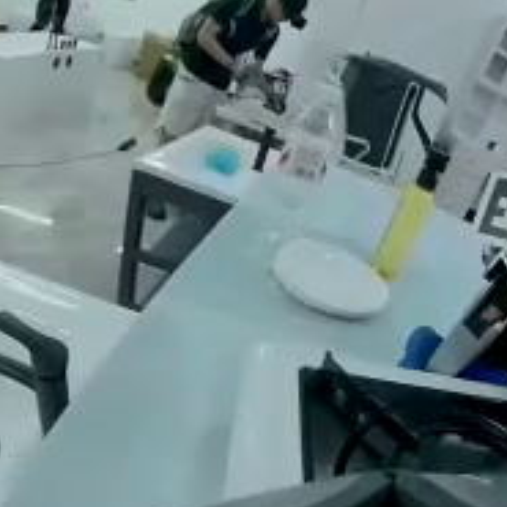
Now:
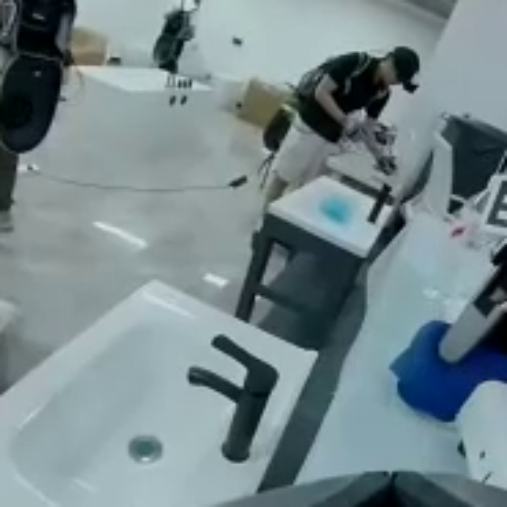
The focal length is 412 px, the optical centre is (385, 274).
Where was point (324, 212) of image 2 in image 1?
[208, 165]
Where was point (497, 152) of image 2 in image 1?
[399, 88]
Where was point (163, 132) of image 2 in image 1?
[47, 99]
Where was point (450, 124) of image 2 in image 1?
[349, 63]
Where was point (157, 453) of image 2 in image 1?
out of view
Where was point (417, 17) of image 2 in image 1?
out of view
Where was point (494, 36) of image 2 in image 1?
out of view
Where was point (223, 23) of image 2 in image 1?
out of view
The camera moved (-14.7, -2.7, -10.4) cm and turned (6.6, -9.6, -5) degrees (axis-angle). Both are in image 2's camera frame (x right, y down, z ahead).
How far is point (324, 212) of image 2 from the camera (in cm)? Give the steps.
In image 1: (208, 165)
Lens distortion: too large to triangulate
Depth by eye ≈ 167.9 cm
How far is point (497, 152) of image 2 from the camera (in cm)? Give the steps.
In image 1: (399, 88)
Lens distortion: too large to triangulate
Depth by eye ≈ 257.4 cm
